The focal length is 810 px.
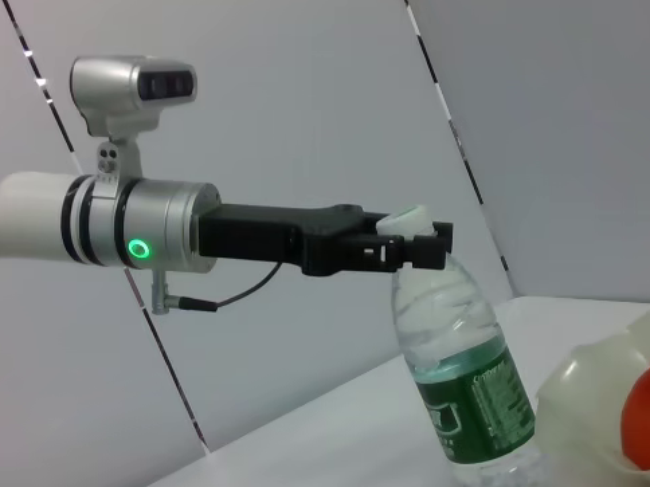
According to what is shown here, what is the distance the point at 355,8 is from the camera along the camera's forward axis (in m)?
0.920

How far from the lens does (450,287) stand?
1.565ft

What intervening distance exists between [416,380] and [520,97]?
0.414 m

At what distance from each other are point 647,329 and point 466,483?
171 mm

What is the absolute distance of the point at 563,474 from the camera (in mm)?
486

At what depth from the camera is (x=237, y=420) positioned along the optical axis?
889 mm

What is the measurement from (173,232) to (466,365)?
0.627 feet

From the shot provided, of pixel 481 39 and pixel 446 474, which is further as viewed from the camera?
pixel 481 39

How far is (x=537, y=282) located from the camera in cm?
92.0

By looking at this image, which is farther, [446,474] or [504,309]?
[504,309]

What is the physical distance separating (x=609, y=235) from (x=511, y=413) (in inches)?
14.28

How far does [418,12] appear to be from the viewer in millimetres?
921

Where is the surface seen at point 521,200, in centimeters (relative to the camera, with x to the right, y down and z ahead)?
(21.4, -4.7, 88.4)

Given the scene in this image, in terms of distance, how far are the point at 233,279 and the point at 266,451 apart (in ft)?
0.644

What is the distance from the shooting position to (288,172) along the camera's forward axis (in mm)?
901

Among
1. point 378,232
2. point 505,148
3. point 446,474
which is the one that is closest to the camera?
point 378,232

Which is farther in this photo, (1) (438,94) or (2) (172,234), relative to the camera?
(1) (438,94)

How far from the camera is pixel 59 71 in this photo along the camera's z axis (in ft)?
2.769

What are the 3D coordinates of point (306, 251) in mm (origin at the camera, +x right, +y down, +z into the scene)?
(-11, 5, 476)

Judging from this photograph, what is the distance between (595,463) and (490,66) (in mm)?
508

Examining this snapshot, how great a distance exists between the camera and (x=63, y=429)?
2.763ft

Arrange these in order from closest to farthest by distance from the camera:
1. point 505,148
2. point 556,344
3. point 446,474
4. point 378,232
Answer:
point 378,232
point 446,474
point 556,344
point 505,148

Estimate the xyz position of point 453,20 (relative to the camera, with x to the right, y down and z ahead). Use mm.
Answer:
(136, -235, 865)
